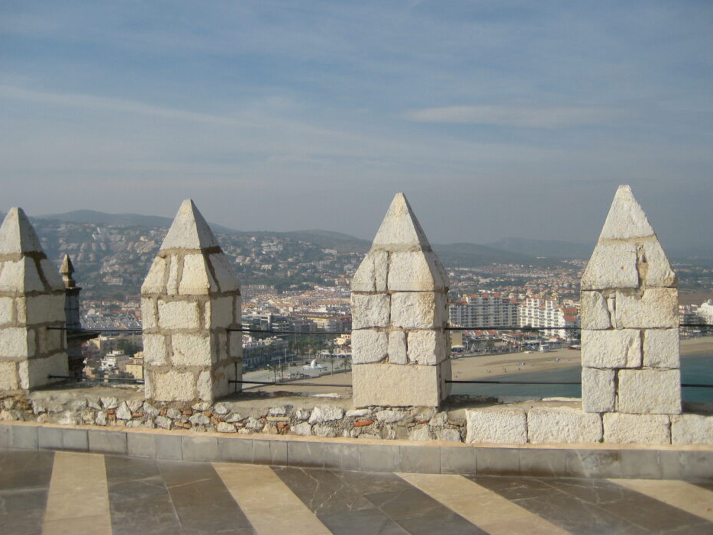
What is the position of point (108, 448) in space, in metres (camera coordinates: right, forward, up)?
(-2.32, 6.43, -1.70)

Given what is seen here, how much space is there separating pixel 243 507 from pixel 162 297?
2225 millimetres

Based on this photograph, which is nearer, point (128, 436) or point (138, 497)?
point (138, 497)

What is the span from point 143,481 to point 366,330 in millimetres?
2215

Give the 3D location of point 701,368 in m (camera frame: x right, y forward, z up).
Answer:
(4.40, 8.67, -1.29)

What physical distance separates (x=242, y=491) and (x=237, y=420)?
0.98 metres

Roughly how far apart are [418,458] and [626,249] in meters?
2.37

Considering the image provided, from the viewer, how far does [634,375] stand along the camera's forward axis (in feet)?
17.5

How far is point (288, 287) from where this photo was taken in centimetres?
1296

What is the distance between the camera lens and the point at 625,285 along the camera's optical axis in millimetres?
5279

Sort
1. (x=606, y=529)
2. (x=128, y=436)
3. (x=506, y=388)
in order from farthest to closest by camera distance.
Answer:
(x=506, y=388), (x=128, y=436), (x=606, y=529)

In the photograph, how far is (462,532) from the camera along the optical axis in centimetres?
434

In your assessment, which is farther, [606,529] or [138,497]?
[138,497]

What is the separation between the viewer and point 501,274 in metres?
14.0

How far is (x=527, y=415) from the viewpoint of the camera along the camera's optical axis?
5555 mm

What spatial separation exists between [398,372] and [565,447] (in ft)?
4.77

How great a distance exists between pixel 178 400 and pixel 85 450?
1.08m

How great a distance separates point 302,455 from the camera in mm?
5884

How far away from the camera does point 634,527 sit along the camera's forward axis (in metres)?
4.31

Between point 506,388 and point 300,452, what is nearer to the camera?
point 300,452

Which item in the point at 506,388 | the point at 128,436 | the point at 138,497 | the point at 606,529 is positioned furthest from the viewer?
the point at 506,388

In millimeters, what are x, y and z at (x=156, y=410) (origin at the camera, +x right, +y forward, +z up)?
(-1887, 6446, -1351)

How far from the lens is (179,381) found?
632 cm
